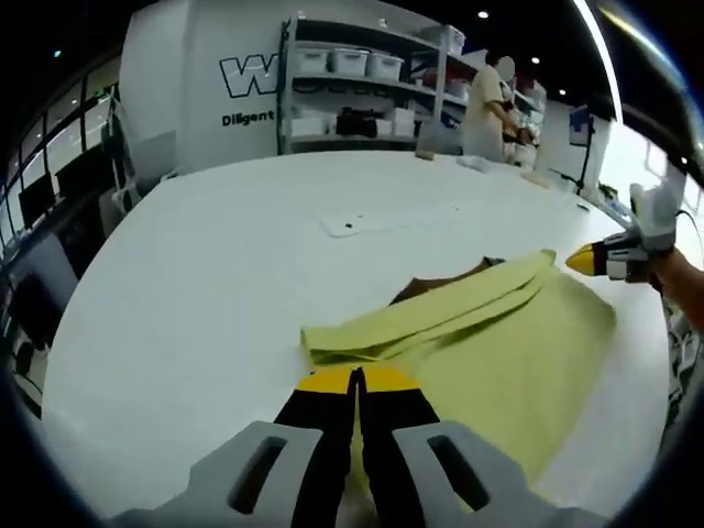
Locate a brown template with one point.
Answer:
(417,288)

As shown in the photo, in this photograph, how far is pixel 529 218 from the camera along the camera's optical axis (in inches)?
17.07

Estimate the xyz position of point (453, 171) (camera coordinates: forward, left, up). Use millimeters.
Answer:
(706, -330, 316)

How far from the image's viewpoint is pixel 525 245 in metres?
0.318

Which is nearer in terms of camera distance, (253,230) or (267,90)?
(253,230)

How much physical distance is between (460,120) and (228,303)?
3.622m

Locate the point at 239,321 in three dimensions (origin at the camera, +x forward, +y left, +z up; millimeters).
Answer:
(176, 100, -49)

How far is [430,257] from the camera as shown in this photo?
0.881ft

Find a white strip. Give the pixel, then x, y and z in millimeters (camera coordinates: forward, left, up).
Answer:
(353, 223), at (327, 5, 56)

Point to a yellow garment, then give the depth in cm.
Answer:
(505, 353), 15.1 cm

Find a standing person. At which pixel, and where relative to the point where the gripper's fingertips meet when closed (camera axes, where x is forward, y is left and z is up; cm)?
(484,103), offset (93.3, -81.0, 106.0)

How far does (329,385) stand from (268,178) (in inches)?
20.67

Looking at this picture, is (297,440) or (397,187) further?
(397,187)

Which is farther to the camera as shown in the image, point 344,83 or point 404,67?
point 404,67

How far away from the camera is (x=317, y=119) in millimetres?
1611

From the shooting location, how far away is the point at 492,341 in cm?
16.1

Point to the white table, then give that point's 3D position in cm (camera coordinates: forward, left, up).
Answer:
(198, 275), at (21.7, 17.7, -1.4)

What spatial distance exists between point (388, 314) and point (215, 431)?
0.502 ft

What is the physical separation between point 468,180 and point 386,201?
383 mm

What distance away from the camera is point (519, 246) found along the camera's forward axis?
0.314 meters

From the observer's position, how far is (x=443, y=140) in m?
1.935

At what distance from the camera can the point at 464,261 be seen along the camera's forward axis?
0.268 meters
